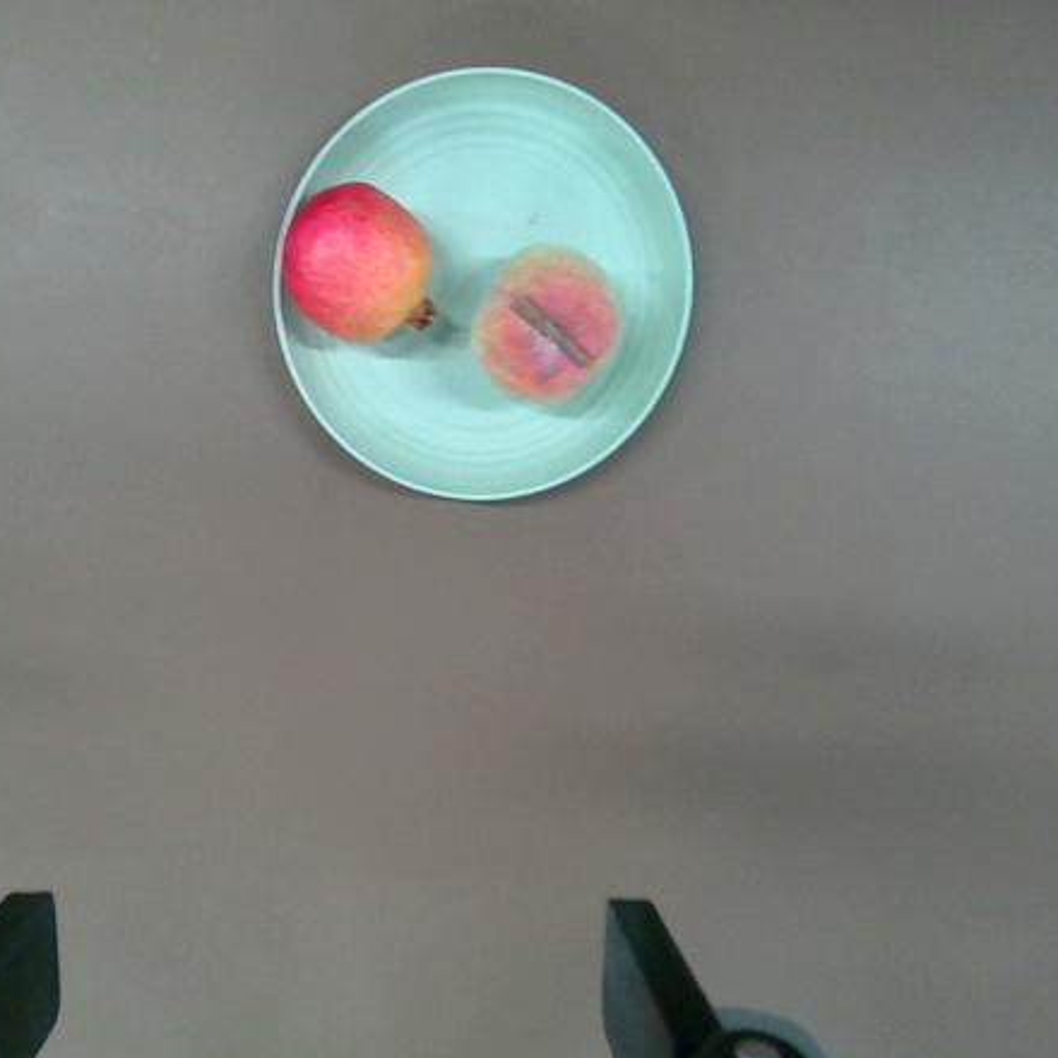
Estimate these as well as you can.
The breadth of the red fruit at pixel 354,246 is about 0.073m.
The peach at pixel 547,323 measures 0.068m across.
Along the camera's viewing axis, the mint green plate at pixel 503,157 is 0.507m out.
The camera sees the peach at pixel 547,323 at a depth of 0.464m.
